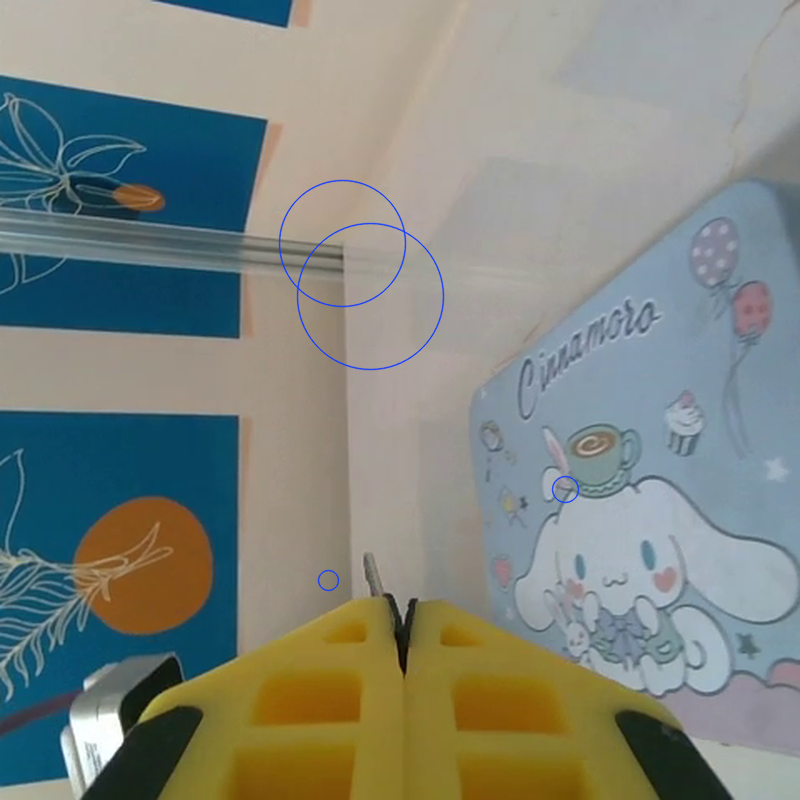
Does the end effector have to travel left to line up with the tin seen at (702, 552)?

no

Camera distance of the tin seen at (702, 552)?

16.2 centimetres

